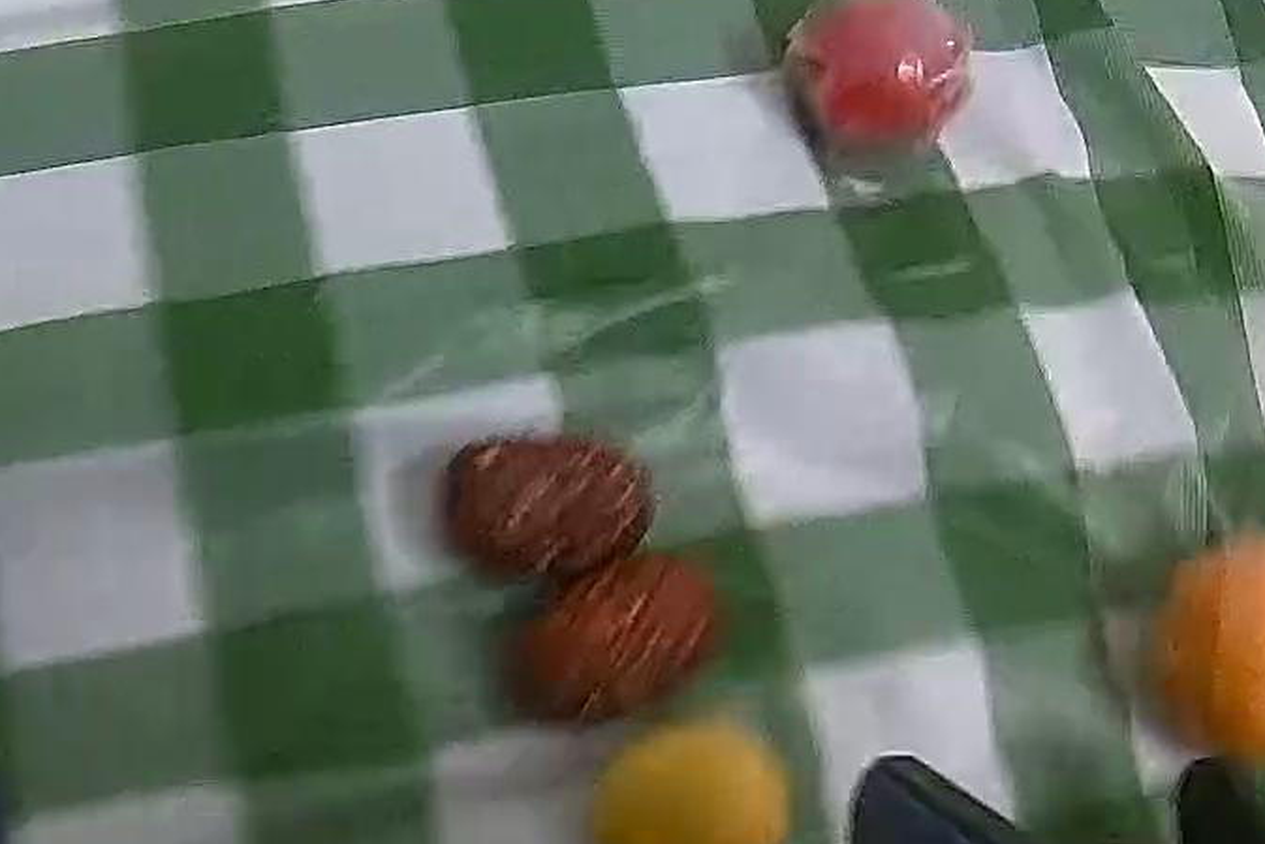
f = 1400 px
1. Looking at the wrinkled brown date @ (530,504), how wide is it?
0.8 inches
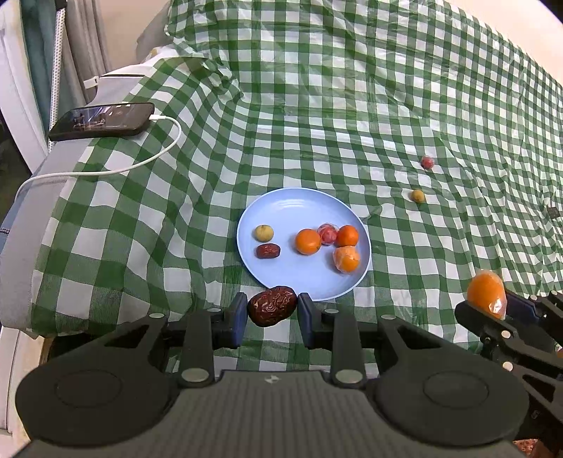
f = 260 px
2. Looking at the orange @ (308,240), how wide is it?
1.5 inches
